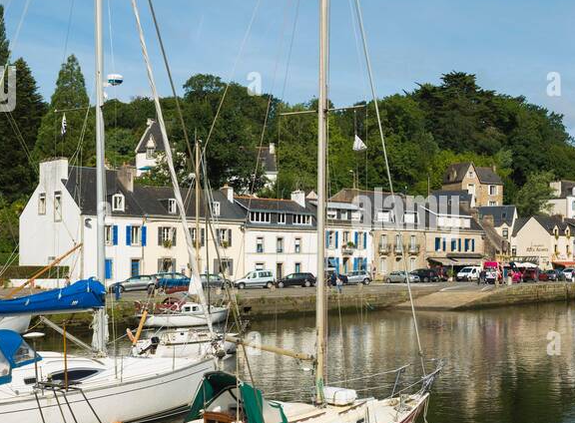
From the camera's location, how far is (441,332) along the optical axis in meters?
54.4

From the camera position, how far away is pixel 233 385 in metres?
17.7

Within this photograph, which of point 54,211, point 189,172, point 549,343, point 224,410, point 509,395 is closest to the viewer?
point 224,410

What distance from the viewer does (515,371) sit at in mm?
37691

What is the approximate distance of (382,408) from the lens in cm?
2117

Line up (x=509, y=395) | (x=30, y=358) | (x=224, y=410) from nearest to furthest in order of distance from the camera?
(x=224, y=410), (x=30, y=358), (x=509, y=395)

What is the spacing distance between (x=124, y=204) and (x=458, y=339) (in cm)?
2891

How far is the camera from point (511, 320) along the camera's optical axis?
6225 centimetres

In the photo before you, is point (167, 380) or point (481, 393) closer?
point (167, 380)

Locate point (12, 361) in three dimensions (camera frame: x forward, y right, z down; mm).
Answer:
(24637, -7366, 4108)

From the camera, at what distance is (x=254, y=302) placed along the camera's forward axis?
60.2 metres

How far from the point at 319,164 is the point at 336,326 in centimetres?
3703

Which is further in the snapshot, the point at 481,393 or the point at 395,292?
the point at 395,292

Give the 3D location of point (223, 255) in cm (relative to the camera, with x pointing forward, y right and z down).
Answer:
(7099, -502, 362)

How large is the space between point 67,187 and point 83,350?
29302 millimetres

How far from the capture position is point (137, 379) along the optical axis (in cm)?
2554

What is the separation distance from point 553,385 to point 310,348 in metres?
14.1

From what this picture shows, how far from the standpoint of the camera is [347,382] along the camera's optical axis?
1302 inches

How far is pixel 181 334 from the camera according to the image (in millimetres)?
38249

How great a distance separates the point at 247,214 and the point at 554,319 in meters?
27.1

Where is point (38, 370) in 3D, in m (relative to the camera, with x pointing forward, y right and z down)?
(24.48, -6.66, 4.34)

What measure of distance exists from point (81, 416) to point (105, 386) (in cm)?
101
